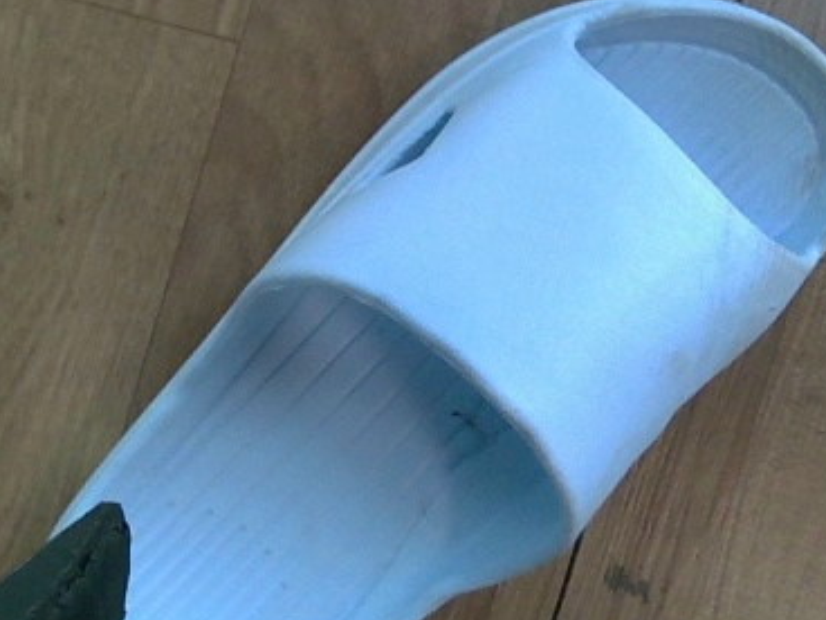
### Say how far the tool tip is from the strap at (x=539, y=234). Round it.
Right now, the strap at (x=539, y=234) is 10 centimetres from the gripper tips.

